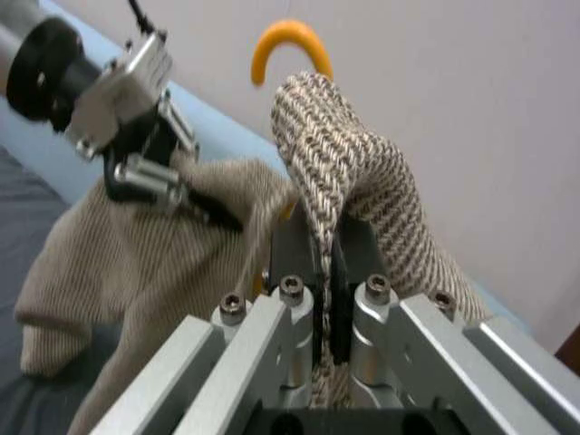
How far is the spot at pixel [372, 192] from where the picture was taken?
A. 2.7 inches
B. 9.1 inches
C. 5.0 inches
C
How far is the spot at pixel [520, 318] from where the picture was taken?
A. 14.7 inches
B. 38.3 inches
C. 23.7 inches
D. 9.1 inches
C
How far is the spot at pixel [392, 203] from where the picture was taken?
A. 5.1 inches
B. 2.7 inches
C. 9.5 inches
A
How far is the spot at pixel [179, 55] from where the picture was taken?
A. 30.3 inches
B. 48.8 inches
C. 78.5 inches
A
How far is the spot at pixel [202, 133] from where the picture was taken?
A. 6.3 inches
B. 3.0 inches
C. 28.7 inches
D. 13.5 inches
C
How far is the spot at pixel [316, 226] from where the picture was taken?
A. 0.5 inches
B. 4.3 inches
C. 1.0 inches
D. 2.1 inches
B
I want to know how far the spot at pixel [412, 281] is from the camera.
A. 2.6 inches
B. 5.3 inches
B
